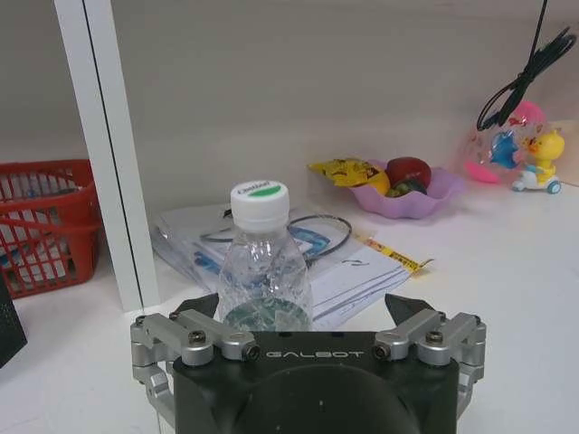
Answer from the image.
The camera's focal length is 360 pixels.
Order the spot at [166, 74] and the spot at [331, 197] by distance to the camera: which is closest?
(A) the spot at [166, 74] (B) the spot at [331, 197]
A
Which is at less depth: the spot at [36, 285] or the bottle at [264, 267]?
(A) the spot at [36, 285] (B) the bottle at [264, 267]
B
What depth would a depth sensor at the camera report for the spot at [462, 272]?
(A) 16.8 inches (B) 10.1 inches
A
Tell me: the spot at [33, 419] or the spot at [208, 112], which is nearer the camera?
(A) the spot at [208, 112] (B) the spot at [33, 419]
B
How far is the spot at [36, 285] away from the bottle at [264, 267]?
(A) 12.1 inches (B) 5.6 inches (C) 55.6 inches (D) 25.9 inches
A
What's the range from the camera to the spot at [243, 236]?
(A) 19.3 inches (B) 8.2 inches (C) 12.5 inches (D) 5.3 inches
B
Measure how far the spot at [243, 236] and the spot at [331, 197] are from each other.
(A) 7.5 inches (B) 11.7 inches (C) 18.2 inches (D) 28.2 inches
C
